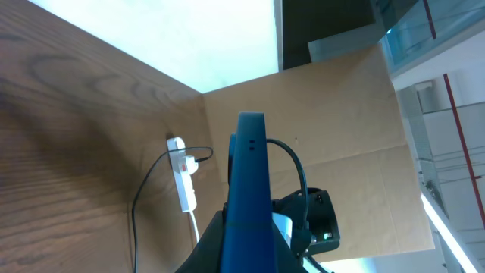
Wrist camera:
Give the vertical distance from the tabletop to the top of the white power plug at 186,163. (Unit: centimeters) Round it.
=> roughly 6 cm
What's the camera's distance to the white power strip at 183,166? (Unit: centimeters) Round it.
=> roughly 66 cm
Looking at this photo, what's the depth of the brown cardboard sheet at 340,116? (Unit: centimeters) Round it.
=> roughly 99 cm
